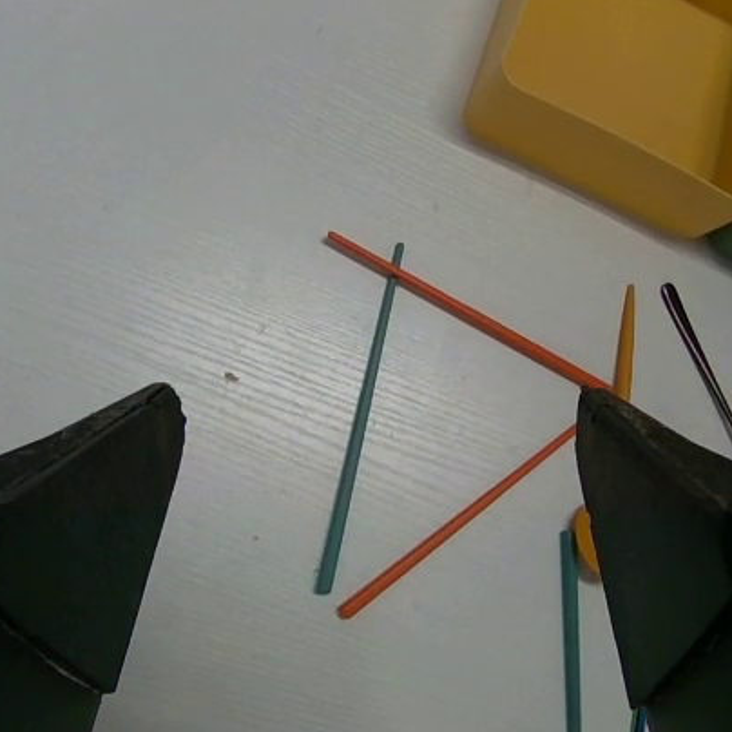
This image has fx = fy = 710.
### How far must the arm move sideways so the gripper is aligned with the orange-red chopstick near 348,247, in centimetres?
It's 2.5 centimetres left.

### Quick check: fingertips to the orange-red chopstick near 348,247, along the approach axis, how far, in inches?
That'd be 7.7 inches.

